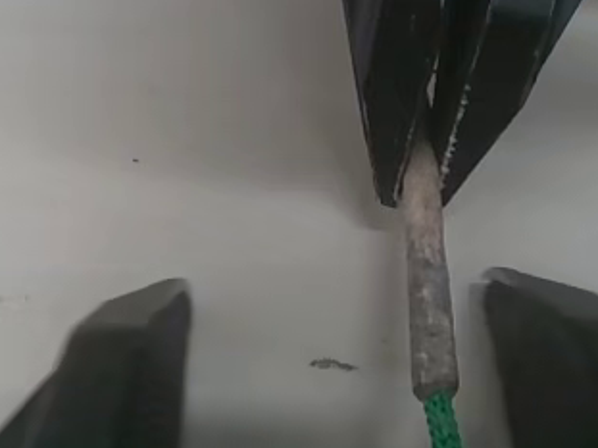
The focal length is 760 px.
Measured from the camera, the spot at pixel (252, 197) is 10.6 centimetres away.
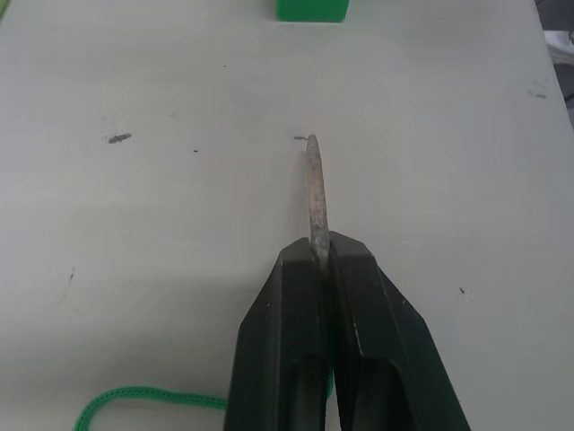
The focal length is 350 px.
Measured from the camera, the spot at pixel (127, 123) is 11.4 centimetres away.
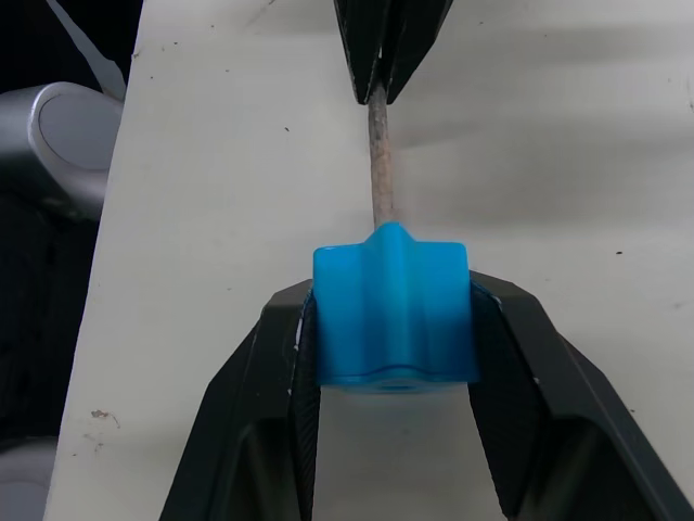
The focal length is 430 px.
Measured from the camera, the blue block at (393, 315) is 7.4 centimetres away.
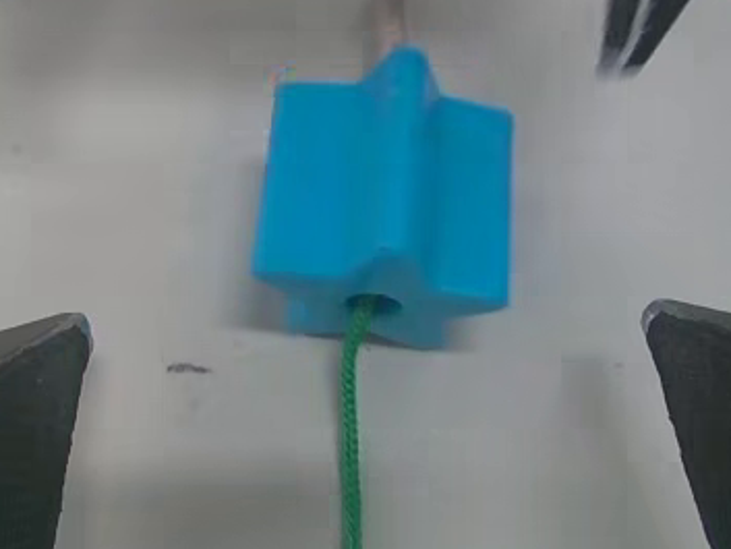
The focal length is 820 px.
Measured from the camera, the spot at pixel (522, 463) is 10.7 centimetres away.
